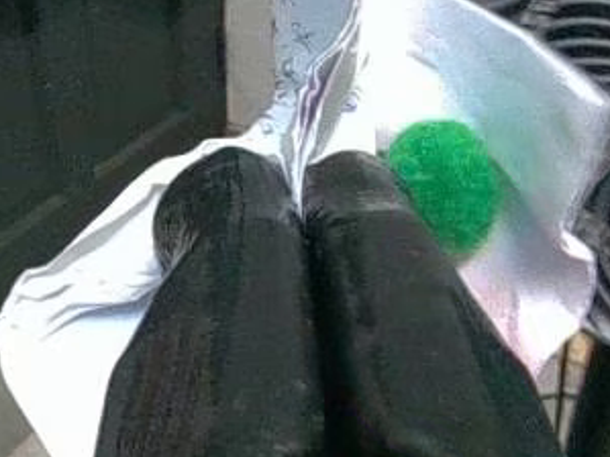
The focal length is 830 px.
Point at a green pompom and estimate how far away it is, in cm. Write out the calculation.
Location: (441, 164)
Endpoints: (416, 125), (487, 234)
Apparent size = √((487 − 416)² + (234 − 125)²) = 130 px
Actual size ≈ 1.9 cm
Depth = focal length × actual size / apparent size = 830 × 1.9 / 130 = 12.1 cm
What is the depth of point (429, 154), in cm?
11.8
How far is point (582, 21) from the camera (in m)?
0.40
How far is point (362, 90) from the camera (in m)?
0.12
